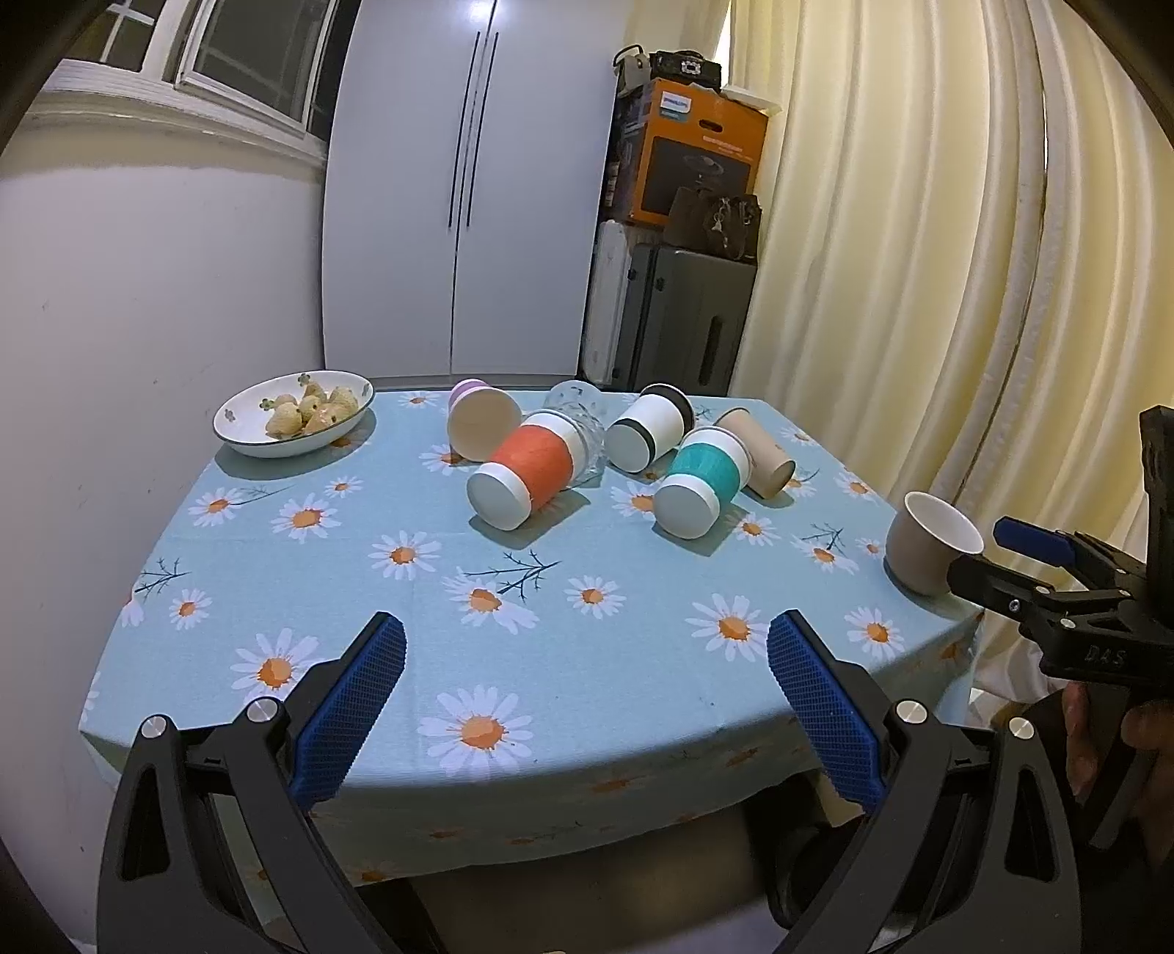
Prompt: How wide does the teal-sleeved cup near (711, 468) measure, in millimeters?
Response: Close to 60mm.

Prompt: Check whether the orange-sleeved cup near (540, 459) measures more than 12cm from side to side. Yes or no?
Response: No

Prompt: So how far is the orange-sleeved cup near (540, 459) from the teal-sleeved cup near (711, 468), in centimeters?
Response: Straight line: 14.2cm.

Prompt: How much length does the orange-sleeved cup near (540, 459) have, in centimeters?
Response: 11.1cm, roughly.

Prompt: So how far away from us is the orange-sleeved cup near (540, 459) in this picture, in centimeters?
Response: The depth is 35.2cm.

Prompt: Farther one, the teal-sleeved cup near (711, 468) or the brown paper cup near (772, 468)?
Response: That would be the brown paper cup.

